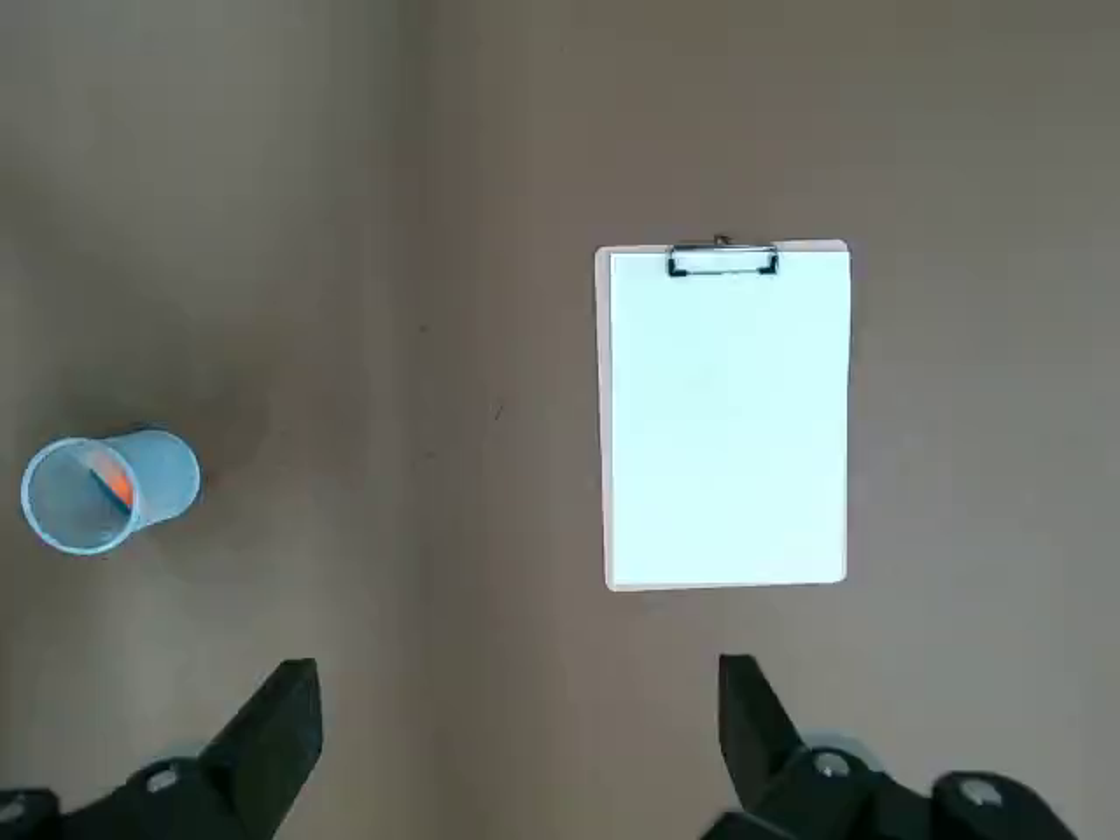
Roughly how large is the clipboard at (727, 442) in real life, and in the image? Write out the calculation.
Real span ≈ 31.3 cm
Edges: (721, 236), (732, 585)
Span in the image = √((732 - 721)² + (585 - 236)²) = 349 px
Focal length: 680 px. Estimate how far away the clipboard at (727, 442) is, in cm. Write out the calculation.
Distance from the camera = focal length × real span / span in the image = 680 × 31.3 / 349 = 61.0 cm
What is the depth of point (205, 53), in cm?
57.4
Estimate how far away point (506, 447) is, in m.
0.608
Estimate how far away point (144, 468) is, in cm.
53.2
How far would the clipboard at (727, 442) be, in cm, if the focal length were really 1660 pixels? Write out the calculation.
Distance from the camera = focal length × real span / span in the image = 1660 × 31.3 / 349 = 148.9 cm
